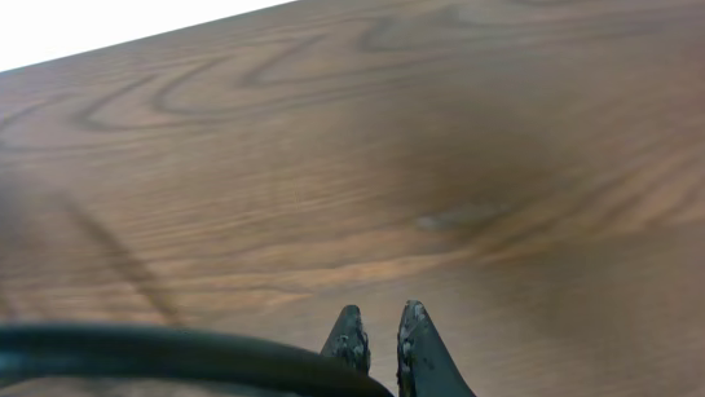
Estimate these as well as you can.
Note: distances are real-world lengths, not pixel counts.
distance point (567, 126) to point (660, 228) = 11.6 cm.
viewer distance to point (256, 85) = 45.7 cm.
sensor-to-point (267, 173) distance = 41.2 cm.
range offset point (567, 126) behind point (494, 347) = 5.9 cm.
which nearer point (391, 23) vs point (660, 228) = Point (660, 228).
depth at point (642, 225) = 33.1 cm.
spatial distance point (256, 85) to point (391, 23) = 16.3 cm.
